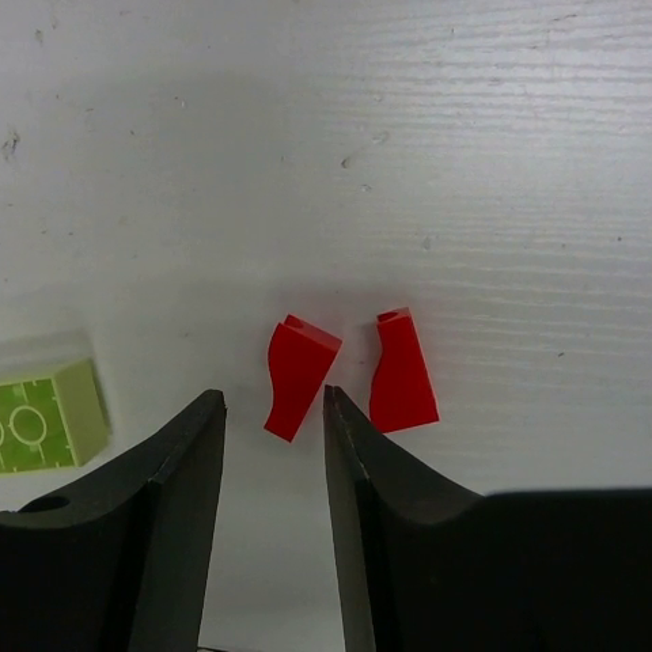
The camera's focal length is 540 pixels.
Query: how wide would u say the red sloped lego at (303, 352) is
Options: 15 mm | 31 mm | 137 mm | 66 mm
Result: 15 mm
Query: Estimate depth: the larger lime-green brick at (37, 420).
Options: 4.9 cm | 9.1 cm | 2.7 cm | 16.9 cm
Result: 16.9 cm
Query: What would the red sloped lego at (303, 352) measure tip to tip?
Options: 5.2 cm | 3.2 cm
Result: 3.2 cm
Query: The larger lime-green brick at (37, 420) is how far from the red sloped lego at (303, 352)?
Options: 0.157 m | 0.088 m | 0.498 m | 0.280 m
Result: 0.088 m
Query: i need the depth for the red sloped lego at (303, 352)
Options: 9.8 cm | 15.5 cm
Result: 15.5 cm
